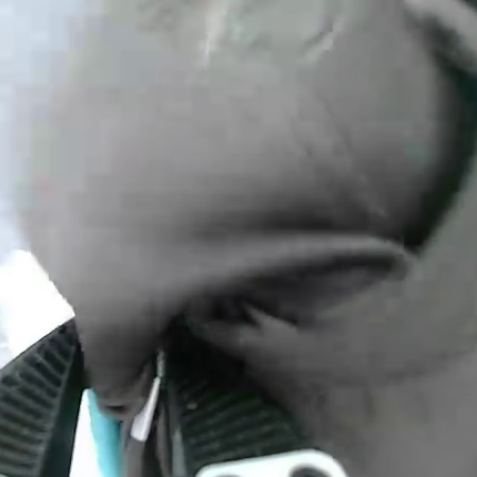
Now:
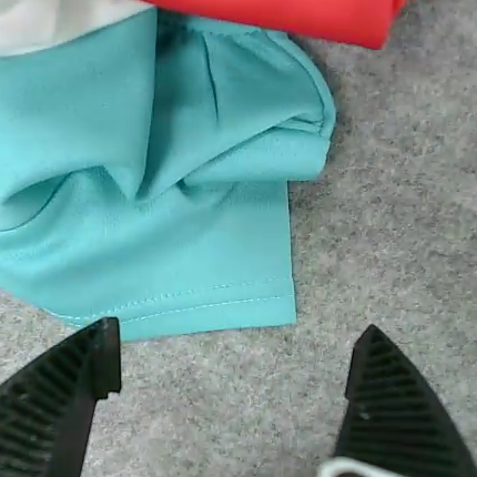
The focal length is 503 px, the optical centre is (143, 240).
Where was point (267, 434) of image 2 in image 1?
out of view
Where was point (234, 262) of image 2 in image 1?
out of view
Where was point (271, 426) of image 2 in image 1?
out of view
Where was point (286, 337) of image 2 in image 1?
out of view
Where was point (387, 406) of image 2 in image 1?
on the gripper
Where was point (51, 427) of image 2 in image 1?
on the gripper
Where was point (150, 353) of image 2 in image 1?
out of view
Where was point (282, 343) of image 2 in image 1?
out of view
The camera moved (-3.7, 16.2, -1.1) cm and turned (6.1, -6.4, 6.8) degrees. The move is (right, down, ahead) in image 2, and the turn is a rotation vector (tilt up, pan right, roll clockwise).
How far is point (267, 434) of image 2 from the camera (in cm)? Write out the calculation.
Match in image 1: out of view, so can't triangulate
Depth by eye ≈ 20.3 cm
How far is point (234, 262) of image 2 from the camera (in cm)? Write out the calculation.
Match in image 1: out of view, so can't triangulate
Depth by eye ≈ 18.4 cm
